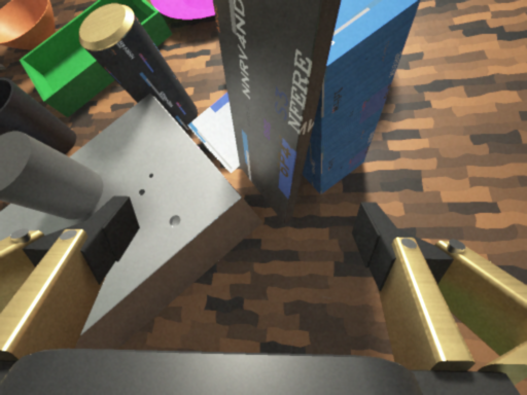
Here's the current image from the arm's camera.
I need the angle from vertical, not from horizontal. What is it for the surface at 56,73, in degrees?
89
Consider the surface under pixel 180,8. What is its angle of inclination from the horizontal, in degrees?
22
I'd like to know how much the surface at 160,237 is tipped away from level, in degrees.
0
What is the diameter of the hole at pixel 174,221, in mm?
10
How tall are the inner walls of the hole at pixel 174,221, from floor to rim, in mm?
4
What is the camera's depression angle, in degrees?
67
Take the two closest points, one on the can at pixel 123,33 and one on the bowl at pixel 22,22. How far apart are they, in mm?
292
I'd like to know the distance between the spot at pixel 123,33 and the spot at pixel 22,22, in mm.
463
